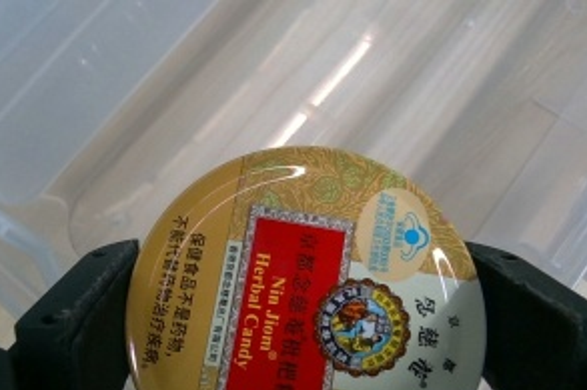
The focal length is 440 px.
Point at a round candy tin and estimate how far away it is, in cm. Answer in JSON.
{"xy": [307, 325], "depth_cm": 7.9}
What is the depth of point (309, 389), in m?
0.078
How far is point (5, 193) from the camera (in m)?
0.236
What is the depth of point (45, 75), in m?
0.251
